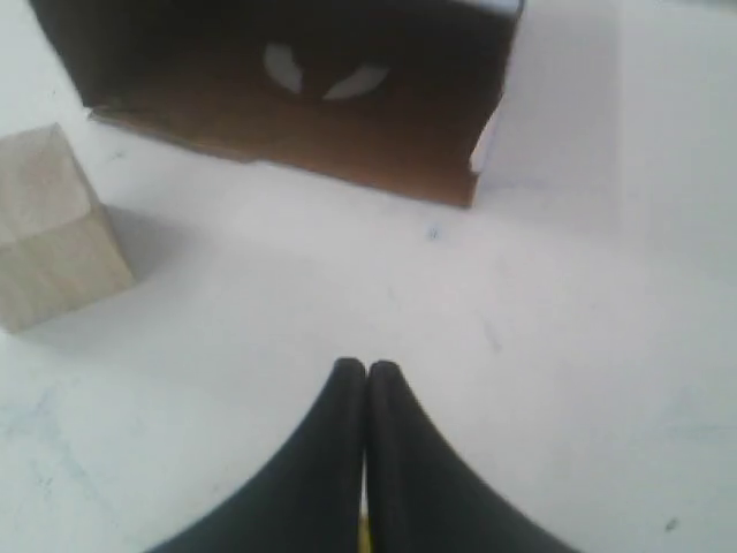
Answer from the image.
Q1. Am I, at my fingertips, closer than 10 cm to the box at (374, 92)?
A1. No.

